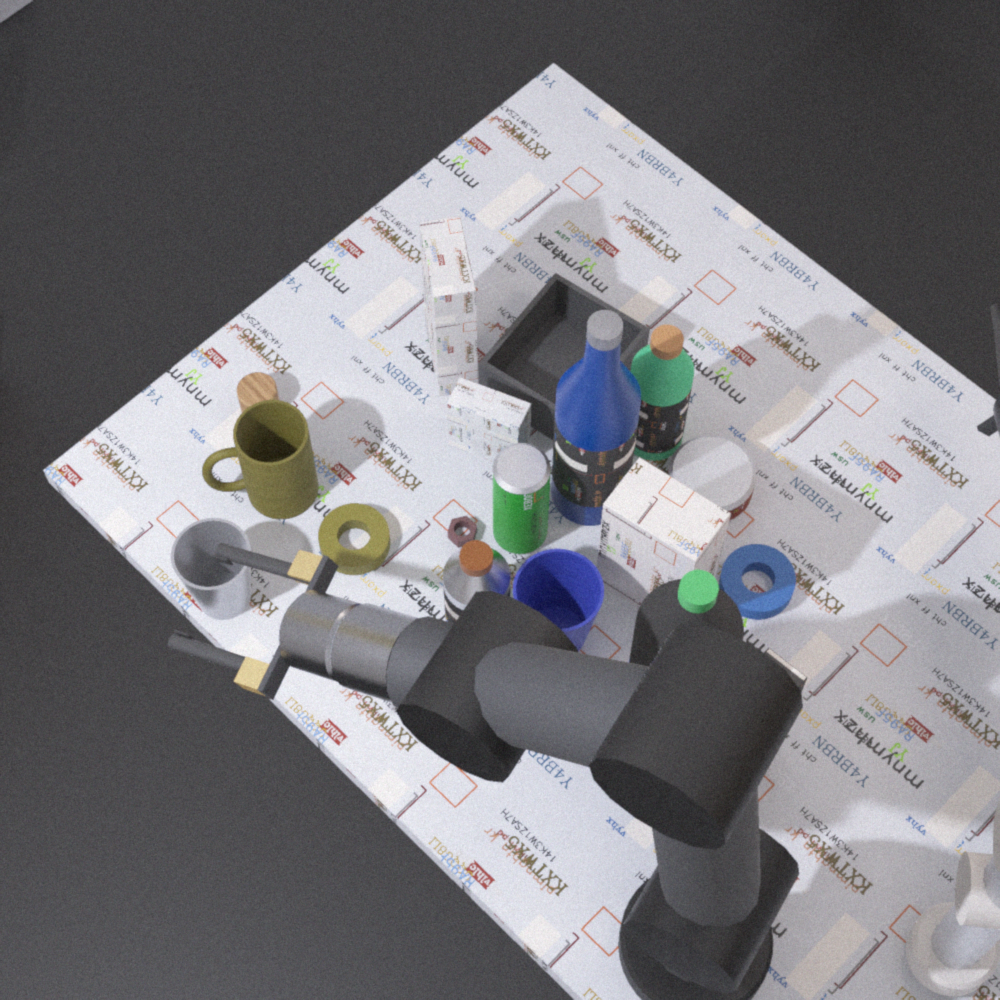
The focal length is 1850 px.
Estimate the camera's range to the can located at (520, 498). (in m) -> 1.67 m
I want to know how far the mug located at (269, 443) is from the can located at (520, 498). (in m) -> 0.28 m
Let me know the depth of the mug located at (269, 443). (in m) -> 1.80 m
Tell me the distance between the spot at pixel (690, 846) and the spot at pixel (641, 860). (in m) -> 0.38 m
